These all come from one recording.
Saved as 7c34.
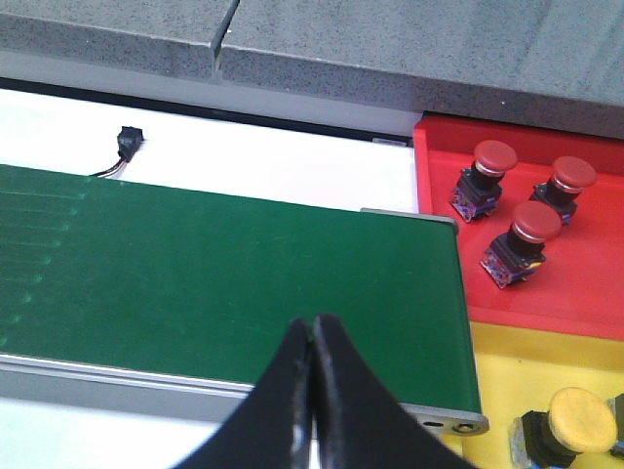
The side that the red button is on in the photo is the right.
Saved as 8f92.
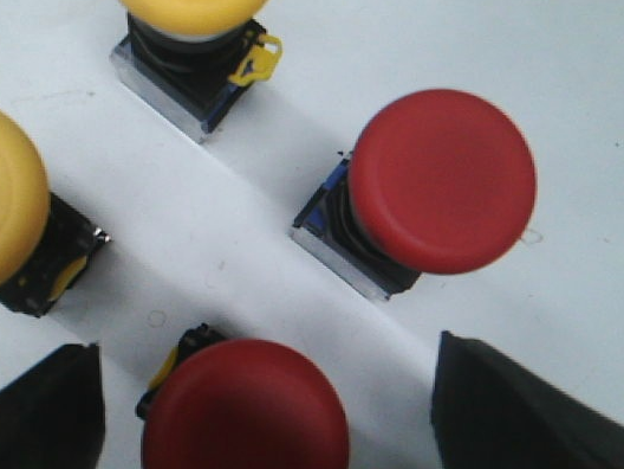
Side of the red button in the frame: right.
